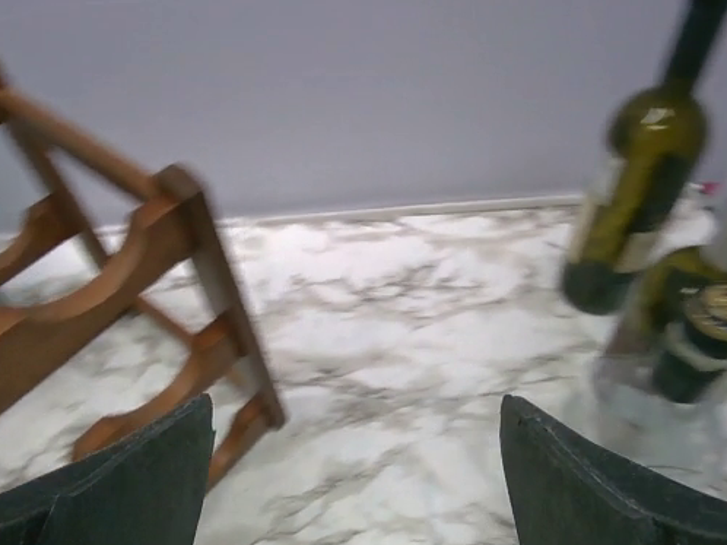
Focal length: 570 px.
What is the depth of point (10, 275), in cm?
45.7
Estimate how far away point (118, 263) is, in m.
0.288
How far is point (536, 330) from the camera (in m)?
0.554
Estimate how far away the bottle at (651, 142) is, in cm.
41.5
